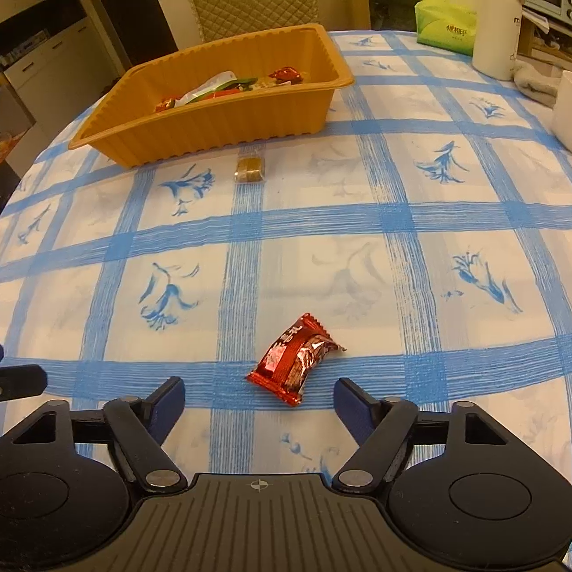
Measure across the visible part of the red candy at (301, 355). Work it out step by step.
Physical span ≈ 4.5 cm
Opposite edges: (271, 391), (324, 329)
Span in pixels = √((324 − 271)² + (391 − 329)²) = 82 px
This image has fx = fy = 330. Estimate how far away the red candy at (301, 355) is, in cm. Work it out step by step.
Depth = focal length × physical span ÷ span in pixels = 330 × 4.5 ÷ 82 = 18.1 cm
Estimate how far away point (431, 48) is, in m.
0.363
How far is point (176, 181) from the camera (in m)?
0.289
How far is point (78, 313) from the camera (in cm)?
24.3
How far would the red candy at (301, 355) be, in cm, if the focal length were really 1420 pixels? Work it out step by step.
Depth = focal length × physical span ÷ span in pixels = 1420 × 4.5 ÷ 82 = 77.9 cm
